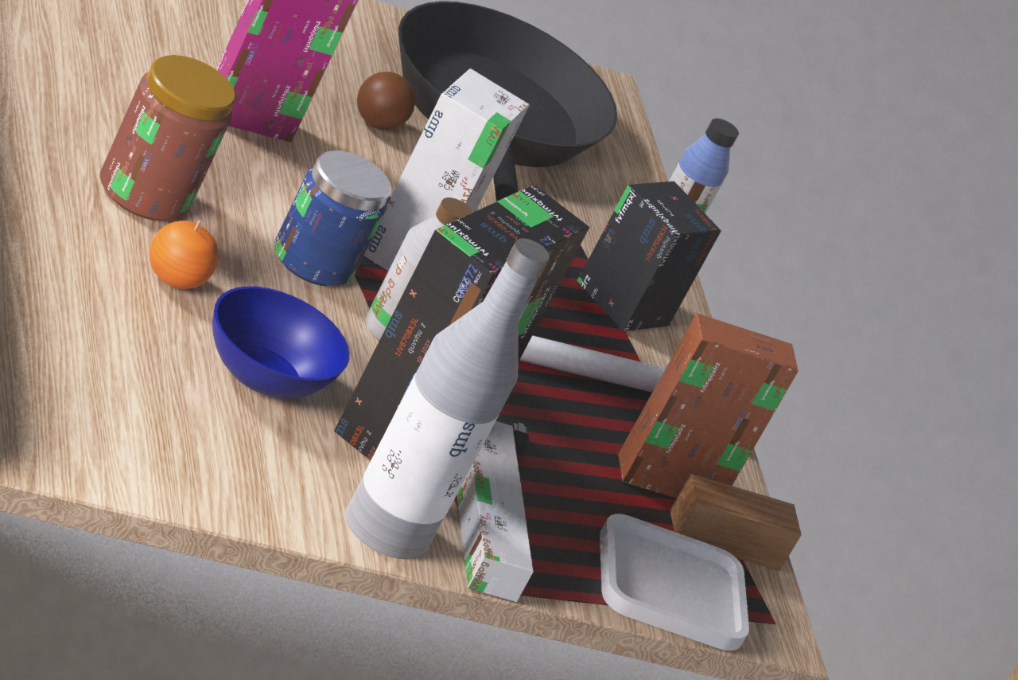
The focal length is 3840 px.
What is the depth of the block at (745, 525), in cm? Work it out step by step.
Real size ≈ 11.4 cm
Opposite edges: (673, 504), (797, 540)
Size in the image = √((797 − 673)² + (540 − 504)²) = 129 px
Distance = focal length × real size ÷ size in the image = 3840 × 11.4 ÷ 129 = 339.3 cm
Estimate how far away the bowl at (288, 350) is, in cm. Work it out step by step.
Real size ≈ 12.1 cm
Opposite edges: (213, 313), (338, 375)
Size in the image = √((338 − 213)² + (375 − 313)²) = 140 px
Distance = focal length × real size ÷ size in the image = 3840 × 12.1 ÷ 140 = 331.9 cm
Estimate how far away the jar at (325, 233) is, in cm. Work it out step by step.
Real size ≈ 12.1 cm
Opposite edges: (303, 278), (363, 158)
Size in the image = √((363 − 303)² + (278 − 158)²) = 134 px
Distance = focal length × real size ÷ size in the image = 3840 × 12.1 ÷ 134 = 346.7 cm
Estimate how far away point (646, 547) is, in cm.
335.1
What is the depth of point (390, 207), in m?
3.513
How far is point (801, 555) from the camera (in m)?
4.783
